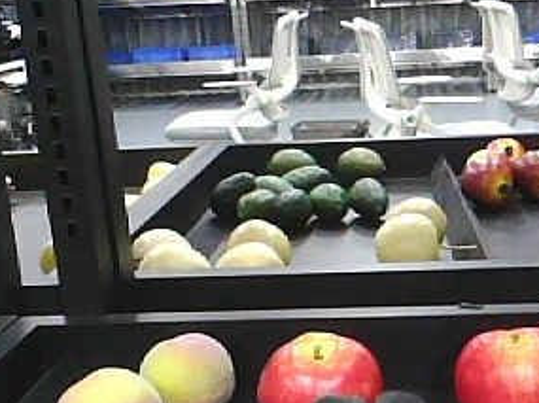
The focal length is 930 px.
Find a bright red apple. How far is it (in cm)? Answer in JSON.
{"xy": [536, 169], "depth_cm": 140.4}
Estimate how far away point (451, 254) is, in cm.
116.5
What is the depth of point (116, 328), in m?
0.849
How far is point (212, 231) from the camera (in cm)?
136.2
